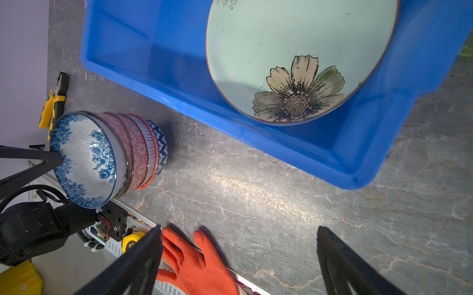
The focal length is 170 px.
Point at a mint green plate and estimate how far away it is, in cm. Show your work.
Pixel: (281, 51)
Endpoints: (207, 63), (378, 63)
Span in the image = 378 - 207 = 171 px
True span ≈ 18.3 cm
Distance = focal length * true span / span in the image = 170 * 18.3 / 171 = 18.2 cm
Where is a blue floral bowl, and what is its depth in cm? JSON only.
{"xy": [87, 155], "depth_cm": 24.9}
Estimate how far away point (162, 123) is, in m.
0.312
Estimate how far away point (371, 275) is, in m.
0.060
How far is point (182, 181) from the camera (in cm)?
30.6
